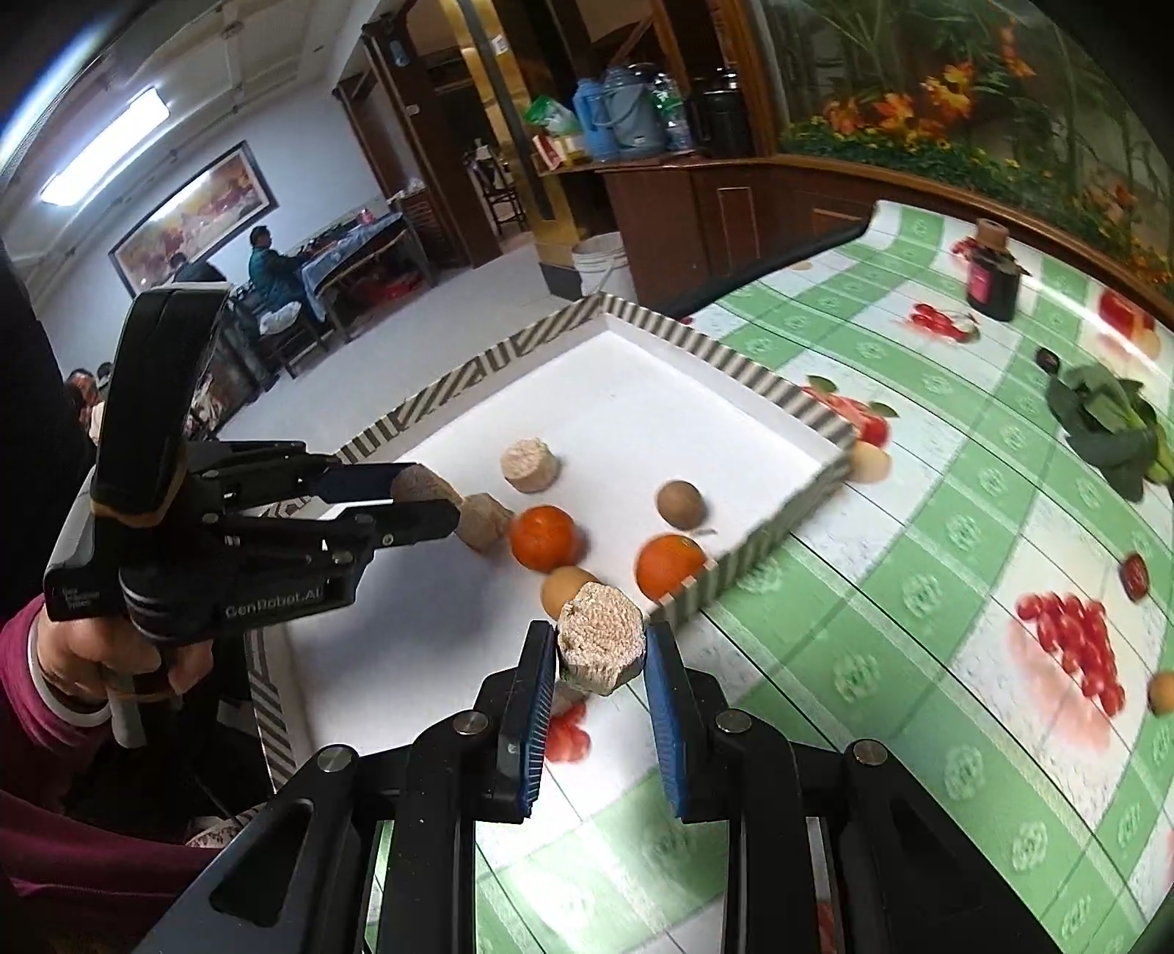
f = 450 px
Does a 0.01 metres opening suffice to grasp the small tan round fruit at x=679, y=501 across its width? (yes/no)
No
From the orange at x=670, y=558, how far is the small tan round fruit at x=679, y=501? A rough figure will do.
0.04 metres
